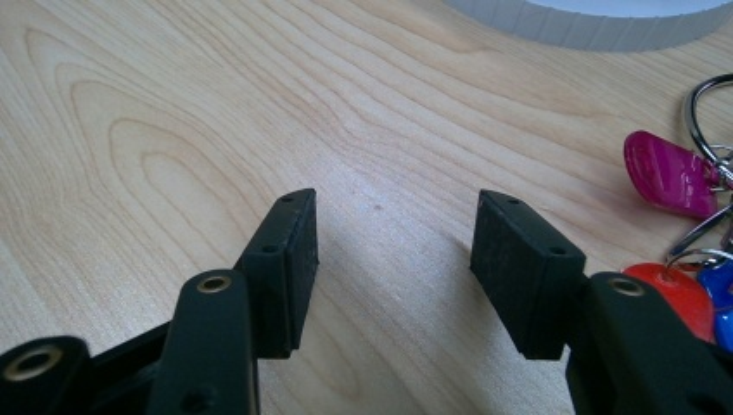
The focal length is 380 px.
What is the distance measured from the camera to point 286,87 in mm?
144

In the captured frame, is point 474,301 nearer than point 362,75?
Yes

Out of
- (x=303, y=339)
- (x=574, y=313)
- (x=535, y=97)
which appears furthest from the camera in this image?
(x=535, y=97)

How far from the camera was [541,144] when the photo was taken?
0.428 feet

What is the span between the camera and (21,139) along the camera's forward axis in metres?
0.133

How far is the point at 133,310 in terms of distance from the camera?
0.336ft

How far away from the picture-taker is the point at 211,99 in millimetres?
141

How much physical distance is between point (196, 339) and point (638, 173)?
0.109m

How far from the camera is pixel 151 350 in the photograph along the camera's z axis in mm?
62

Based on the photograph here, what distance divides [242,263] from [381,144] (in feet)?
0.248

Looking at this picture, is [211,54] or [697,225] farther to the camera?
[211,54]

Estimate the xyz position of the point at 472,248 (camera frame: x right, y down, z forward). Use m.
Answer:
(0.031, 0.012, 0.109)

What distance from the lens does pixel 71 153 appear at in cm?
12.9

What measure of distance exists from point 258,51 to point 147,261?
3.73 inches

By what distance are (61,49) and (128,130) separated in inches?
2.41

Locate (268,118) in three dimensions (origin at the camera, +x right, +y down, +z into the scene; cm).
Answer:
(-3.5, -3.2, 13.6)

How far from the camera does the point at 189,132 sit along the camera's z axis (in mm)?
134
